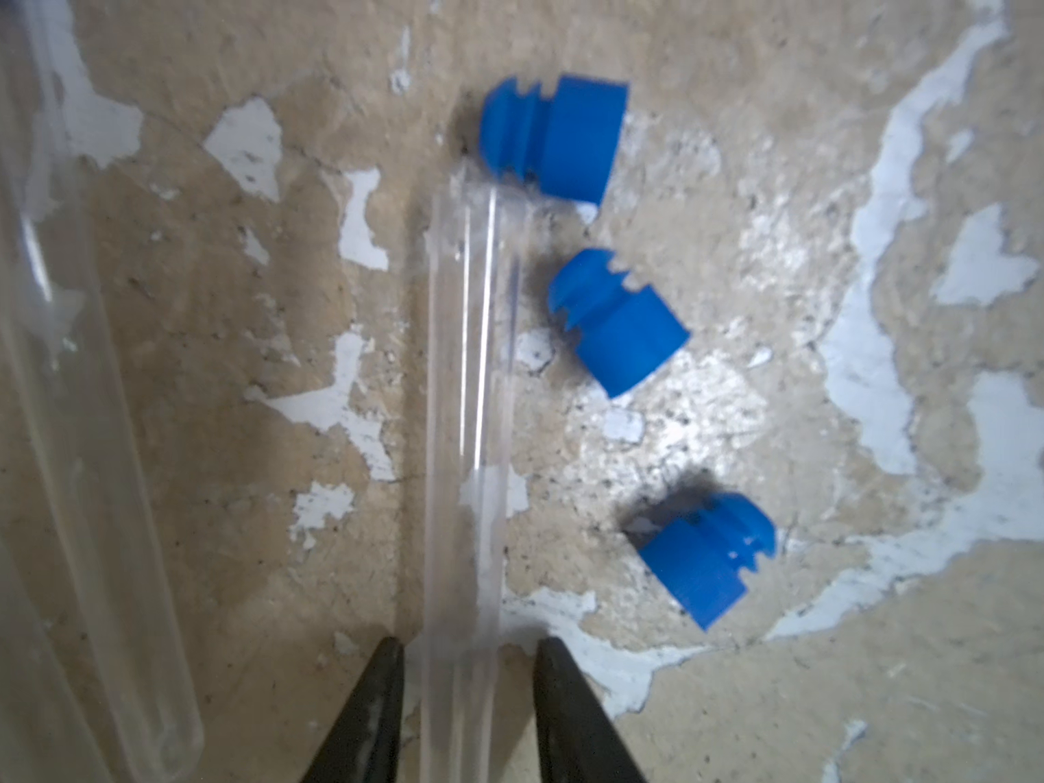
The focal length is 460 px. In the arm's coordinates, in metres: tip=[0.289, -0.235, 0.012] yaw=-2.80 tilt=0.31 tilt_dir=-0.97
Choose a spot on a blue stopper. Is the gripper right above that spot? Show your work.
Blue stopper: at (541, 138)
Going straight down, the gripper lands at: (470, 661)
Offset right in the picture ≈ 0.012 m
Offset up in the picture ≈ 0.091 m
Picture right, in the arm's axes = (cos(yaw), sin(yaw)) = (cos(-2.80), sin(-2.80)) = (-0.942, -0.335)
Picture up, in the arm's axes = (-sin(yaw), cos(yaw)) = (0.335, -0.942)
Move = offset right × picture right + offset up × picture up = 0.012 × (-0.942, -0.335) + 0.091 × (0.335, -0.942) = (0.019, -0.090) m
Target = tip + move = (0.289, -0.235) + (0.019, -0.090) = (0.308, -0.325) m
Length of the move = √(0.019² + (-0.090)²) = 0.092 m
Lined up (within 0.02 m)? 0.092 ≥ 0.02, so no
